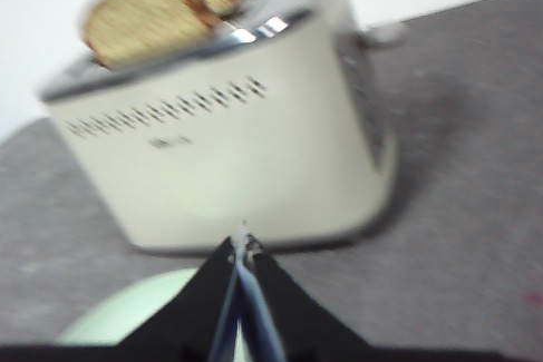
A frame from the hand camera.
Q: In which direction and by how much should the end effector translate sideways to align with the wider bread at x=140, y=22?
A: 6.8cm to the left
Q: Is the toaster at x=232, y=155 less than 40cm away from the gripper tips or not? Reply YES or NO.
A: YES
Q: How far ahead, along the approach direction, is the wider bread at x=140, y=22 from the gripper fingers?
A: 24.0cm
